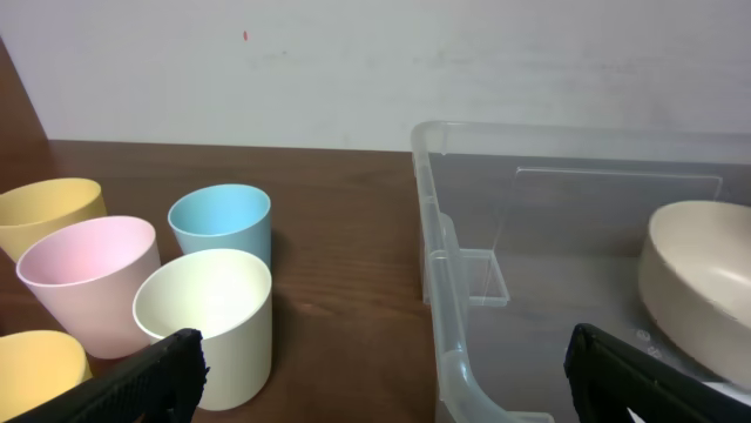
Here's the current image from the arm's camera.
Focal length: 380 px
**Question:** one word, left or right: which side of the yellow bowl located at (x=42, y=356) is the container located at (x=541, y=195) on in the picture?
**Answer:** right

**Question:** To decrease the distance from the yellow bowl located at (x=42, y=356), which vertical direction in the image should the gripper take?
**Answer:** down

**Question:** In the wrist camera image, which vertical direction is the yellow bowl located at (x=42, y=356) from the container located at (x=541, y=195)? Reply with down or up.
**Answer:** down

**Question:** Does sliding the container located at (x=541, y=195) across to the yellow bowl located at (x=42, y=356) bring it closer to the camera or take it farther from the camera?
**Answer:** closer

